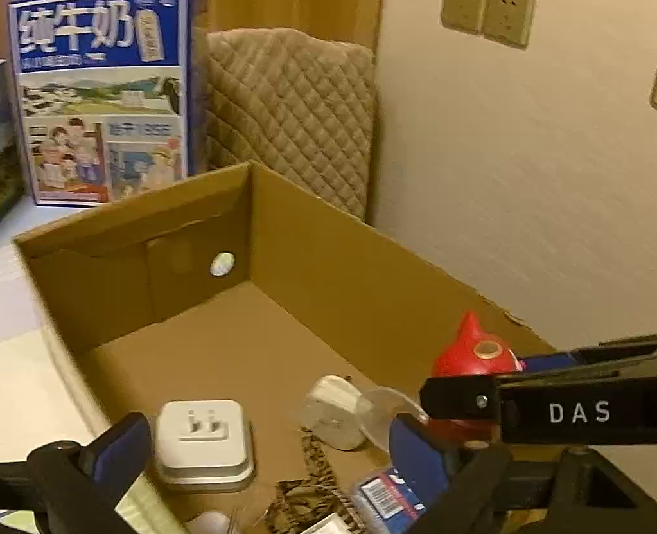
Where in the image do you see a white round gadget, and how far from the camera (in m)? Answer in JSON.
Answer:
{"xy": [336, 410], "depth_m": 0.312}

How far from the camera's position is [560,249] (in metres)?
0.723

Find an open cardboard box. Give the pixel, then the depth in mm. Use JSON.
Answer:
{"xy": [349, 256], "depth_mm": 359}

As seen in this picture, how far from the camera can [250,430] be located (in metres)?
0.334

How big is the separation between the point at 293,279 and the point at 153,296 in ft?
0.405

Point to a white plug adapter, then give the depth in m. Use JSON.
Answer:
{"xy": [204, 442], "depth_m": 0.286}

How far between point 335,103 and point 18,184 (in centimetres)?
51.3

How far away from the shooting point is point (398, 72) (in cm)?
85.5

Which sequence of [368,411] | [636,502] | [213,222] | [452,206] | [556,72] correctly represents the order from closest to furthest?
[636,502] < [368,411] < [213,222] < [556,72] < [452,206]

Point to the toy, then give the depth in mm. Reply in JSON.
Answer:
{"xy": [474, 349], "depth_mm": 209}

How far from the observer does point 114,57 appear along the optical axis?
45.3cm

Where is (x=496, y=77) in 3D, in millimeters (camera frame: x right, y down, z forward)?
(280, -311, 712)

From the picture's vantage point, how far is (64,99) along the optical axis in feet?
1.560

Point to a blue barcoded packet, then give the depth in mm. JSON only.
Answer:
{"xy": [387, 500], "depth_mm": 267}

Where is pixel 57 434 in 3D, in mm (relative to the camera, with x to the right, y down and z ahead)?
(-200, 123, 300)

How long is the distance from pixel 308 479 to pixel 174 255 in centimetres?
21.1

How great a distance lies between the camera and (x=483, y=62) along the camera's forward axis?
2.355 feet

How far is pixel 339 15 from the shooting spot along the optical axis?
768mm

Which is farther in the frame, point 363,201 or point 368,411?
point 363,201

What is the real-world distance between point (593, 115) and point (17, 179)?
822 mm

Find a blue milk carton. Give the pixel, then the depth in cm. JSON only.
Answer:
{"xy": [105, 95], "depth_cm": 47.7}

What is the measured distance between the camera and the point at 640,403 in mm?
106

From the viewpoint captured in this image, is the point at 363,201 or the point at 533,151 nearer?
the point at 533,151
